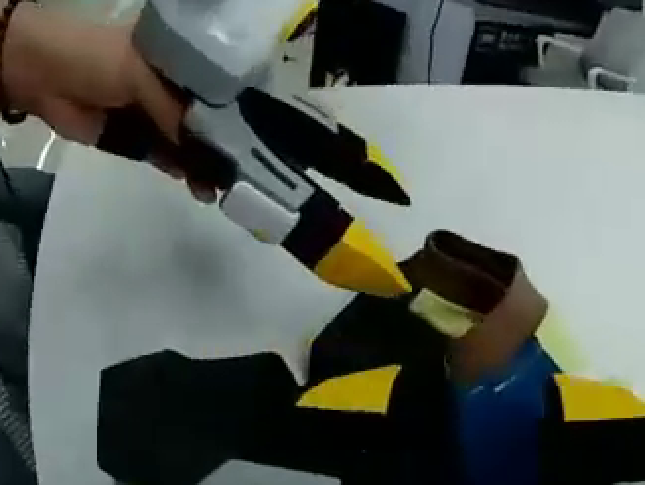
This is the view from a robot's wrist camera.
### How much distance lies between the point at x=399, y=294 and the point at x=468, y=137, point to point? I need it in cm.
28.2 cm.

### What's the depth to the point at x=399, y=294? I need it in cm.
21.3 cm.

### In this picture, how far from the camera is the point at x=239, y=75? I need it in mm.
154 mm.

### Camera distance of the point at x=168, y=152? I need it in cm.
19.7 cm.

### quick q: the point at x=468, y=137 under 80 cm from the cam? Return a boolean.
True

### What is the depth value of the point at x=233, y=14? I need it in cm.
14.2 cm.

